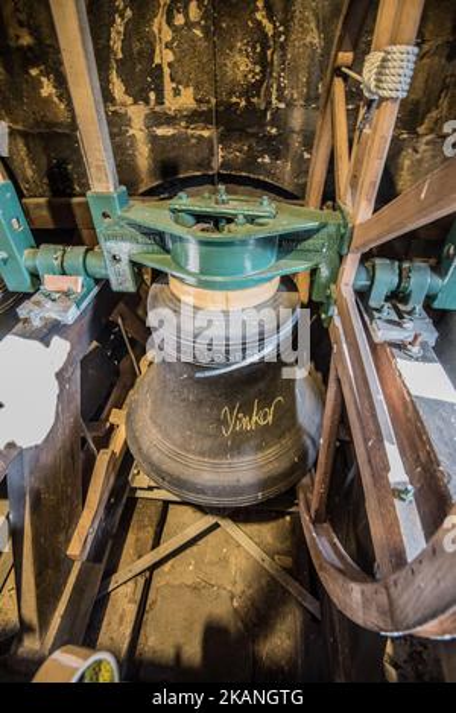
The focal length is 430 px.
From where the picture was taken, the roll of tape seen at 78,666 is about 67 centimeters away.
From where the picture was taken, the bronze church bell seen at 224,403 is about 130 centimeters away.
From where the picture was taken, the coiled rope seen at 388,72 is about 94 centimeters away.
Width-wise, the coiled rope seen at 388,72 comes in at 15 centimeters.
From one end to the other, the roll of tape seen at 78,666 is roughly 13 centimeters.
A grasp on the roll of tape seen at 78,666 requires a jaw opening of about 6 centimeters.
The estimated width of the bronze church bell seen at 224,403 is 67 centimeters.
